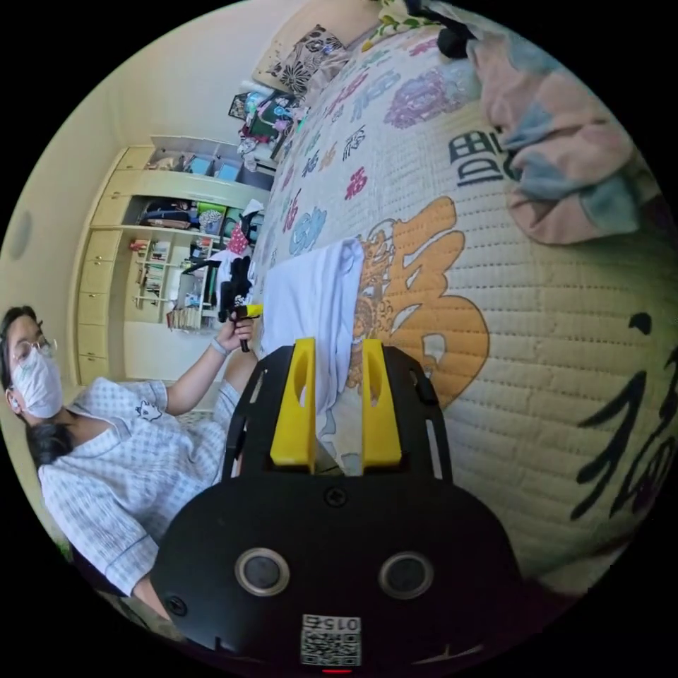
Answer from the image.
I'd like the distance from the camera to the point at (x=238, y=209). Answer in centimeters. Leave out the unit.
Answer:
204.0
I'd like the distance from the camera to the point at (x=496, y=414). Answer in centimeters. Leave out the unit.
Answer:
8.6
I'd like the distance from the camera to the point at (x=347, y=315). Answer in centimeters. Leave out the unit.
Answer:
19.6
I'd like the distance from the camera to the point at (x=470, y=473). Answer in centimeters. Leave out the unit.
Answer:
9.0
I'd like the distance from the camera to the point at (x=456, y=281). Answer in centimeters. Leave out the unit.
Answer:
11.1
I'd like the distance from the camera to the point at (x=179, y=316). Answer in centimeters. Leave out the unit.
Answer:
201.0
